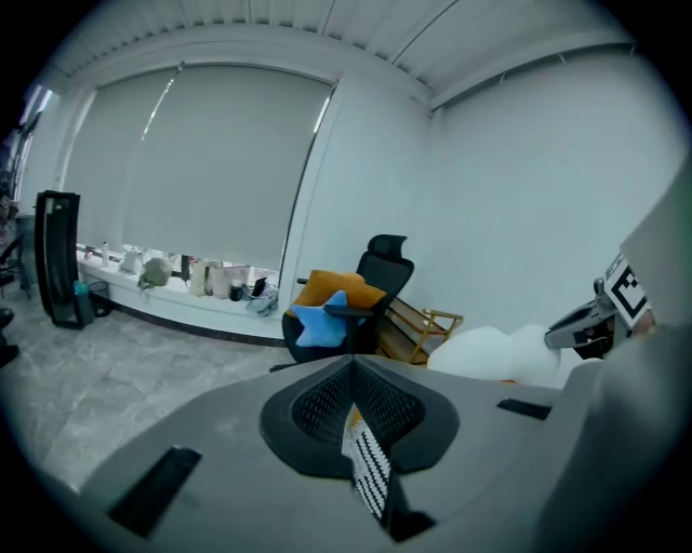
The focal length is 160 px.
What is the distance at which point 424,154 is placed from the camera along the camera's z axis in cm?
126.8

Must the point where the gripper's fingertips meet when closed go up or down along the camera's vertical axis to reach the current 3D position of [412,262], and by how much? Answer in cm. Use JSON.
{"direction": "up", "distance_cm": 12.8}

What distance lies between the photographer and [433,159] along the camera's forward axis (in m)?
1.262

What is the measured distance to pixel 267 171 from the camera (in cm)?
111.4

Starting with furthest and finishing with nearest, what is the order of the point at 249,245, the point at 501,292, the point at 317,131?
the point at 249,245 > the point at 317,131 > the point at 501,292

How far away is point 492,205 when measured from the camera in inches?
30.60

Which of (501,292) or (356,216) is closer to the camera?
(501,292)

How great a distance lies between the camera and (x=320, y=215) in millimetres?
1144

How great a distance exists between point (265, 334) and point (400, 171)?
178.7 cm

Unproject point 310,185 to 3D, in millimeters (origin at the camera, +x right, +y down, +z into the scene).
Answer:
(-277, -654, 1071)

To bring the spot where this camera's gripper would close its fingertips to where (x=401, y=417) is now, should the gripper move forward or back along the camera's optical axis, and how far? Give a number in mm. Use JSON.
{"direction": "back", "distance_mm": 48}

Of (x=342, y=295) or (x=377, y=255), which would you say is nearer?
(x=342, y=295)

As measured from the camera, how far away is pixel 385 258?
1061 mm

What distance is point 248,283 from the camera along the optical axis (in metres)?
1.275

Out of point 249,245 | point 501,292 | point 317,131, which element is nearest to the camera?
point 501,292

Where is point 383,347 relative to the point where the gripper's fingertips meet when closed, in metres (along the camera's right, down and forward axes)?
(0.208, 0.404, 0.883)

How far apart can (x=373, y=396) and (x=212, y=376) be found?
1.260 metres

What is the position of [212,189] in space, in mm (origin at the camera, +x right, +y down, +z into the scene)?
(-1101, -699, 999)

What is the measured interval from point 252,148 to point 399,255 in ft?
4.640

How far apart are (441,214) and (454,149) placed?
2.011ft

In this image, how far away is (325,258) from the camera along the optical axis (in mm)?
1230

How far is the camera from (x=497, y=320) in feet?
2.256

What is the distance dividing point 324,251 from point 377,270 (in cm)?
42.7

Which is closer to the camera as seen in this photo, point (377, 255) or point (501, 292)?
point (501, 292)

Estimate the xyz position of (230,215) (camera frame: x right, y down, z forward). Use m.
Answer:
(-0.958, -0.492, 1.112)

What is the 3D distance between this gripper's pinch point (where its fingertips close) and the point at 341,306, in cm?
60.0

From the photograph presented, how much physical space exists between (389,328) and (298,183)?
55.64 inches
